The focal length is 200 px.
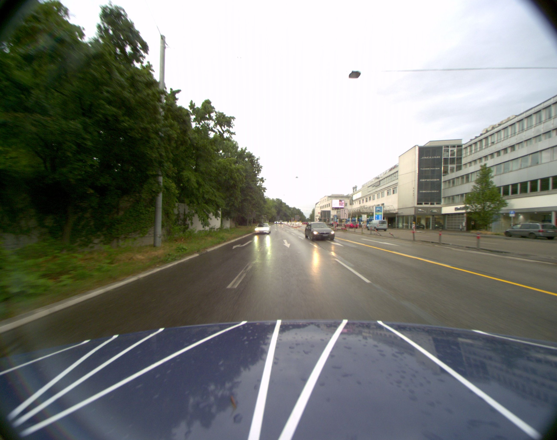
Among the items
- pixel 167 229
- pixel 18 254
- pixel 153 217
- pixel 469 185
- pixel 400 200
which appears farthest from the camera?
pixel 400 200

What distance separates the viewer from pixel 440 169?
1703 inches

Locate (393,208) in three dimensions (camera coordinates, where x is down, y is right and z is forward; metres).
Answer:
(-3.98, 32.64, 56.07)

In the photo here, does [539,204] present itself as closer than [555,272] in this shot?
No

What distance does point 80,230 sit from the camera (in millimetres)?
8836

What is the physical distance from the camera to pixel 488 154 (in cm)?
3621

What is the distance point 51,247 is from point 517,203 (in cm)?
4574

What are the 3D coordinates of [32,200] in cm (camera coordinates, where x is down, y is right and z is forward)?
(-81, -931, 737)

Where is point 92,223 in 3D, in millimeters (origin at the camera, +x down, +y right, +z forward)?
(80, -8755, 9156)

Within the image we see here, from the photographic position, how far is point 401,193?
50.5 metres

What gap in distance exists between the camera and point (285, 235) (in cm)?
2171

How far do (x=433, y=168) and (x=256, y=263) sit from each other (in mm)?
51684

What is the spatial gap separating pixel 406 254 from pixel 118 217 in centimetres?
1409

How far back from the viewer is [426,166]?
4383cm

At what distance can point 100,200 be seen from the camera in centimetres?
931

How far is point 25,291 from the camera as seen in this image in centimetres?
388

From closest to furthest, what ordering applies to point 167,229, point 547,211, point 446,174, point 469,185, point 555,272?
1. point 555,272
2. point 167,229
3. point 547,211
4. point 469,185
5. point 446,174

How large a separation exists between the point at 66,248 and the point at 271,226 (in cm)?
2042

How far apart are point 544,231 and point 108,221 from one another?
3821 cm

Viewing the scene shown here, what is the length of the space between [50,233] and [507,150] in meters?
54.7

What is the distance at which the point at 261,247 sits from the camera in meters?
12.9

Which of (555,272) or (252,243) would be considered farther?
(252,243)
